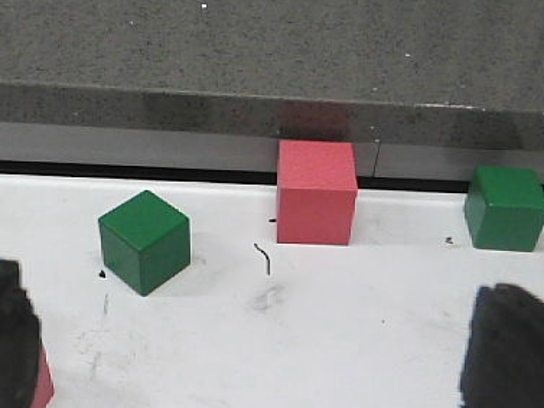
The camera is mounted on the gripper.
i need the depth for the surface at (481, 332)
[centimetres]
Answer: Approximately 10.9 centimetres.
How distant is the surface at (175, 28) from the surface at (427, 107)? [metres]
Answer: Approximately 0.240 metres.
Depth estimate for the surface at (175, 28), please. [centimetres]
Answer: Approximately 63.7 centimetres.
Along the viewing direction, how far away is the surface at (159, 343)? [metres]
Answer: Approximately 0.497 metres.
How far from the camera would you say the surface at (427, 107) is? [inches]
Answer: Approximately 22.3 inches.
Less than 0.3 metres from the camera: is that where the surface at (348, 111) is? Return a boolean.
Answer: False
